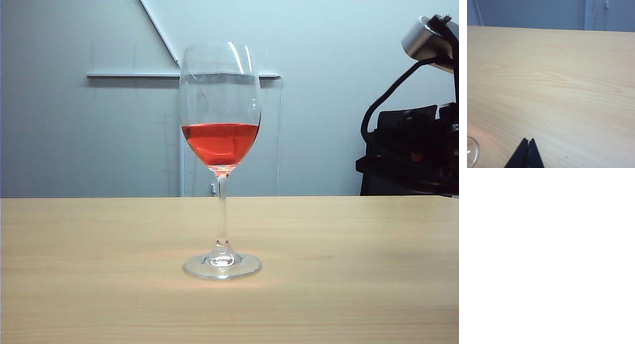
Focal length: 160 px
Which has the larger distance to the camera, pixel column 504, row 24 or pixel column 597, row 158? Pixel column 504, row 24 is farther.
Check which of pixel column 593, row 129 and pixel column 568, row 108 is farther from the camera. That's pixel column 568, row 108.
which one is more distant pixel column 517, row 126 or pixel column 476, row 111 Pixel column 476, row 111 is the farther one.
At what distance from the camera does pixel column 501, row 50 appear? About 21.5 inches from the camera.
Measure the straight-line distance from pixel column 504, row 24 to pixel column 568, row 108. Roughly 85.7 inches in a straight line.
